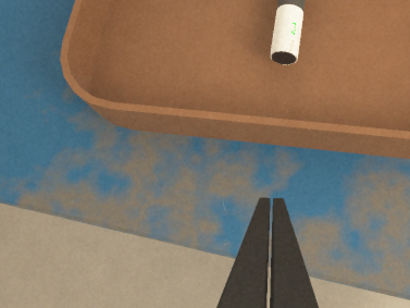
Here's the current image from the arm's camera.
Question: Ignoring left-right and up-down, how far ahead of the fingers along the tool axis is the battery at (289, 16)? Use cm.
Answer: 20.4

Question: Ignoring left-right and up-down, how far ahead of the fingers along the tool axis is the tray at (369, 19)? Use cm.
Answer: 22.1

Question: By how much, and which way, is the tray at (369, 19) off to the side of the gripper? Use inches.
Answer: 2.5 right

